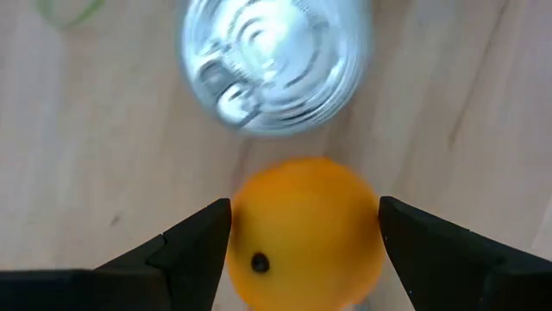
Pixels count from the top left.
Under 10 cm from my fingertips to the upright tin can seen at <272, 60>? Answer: Yes.
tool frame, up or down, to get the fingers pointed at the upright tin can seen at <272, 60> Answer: Up.
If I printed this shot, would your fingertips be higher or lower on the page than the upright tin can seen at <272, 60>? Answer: Lower.
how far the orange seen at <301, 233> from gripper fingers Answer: 1.1 cm.
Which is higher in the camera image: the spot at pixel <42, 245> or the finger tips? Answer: The finger tips.
